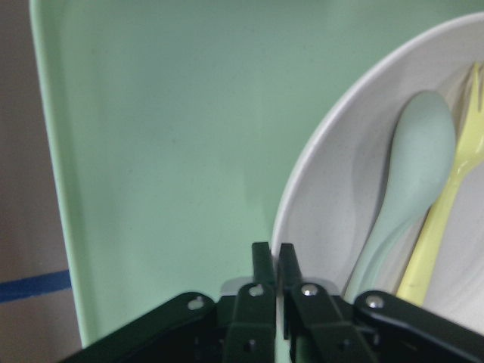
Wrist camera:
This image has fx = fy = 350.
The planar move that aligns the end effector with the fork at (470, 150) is 106 mm to the right and 47 mm up.
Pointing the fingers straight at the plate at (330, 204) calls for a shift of 28 mm to the right and 23 mm up.
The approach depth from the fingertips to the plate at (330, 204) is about 21 mm.
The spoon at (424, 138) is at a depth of 168 mm.
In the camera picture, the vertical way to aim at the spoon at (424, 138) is up.
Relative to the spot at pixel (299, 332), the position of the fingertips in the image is higher.
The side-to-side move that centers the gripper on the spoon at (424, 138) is 72 mm to the right.
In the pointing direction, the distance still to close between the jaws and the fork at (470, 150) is 42 mm.
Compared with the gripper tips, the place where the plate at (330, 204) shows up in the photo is higher.
